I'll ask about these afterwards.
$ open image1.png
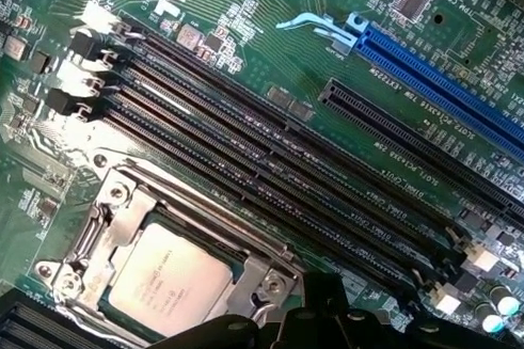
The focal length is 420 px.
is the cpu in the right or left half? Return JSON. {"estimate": "left"}
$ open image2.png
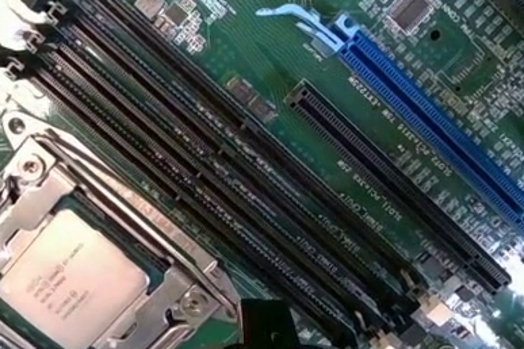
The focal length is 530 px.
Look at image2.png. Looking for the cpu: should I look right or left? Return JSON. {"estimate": "left"}
